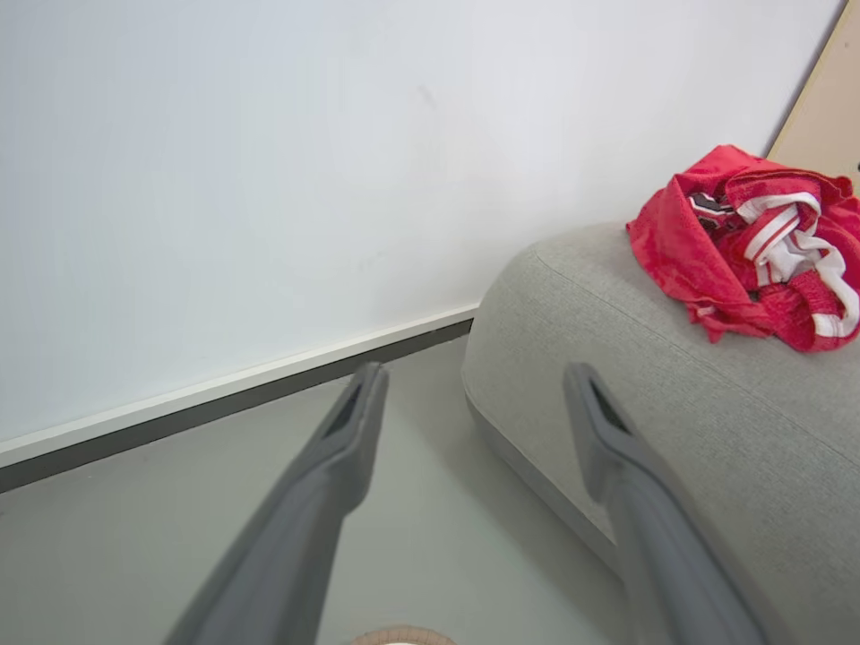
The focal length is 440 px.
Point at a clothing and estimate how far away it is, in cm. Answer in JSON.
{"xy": [761, 245], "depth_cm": 39.0}
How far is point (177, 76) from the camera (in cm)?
37.8
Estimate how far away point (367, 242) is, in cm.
61.5
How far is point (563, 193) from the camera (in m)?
0.854
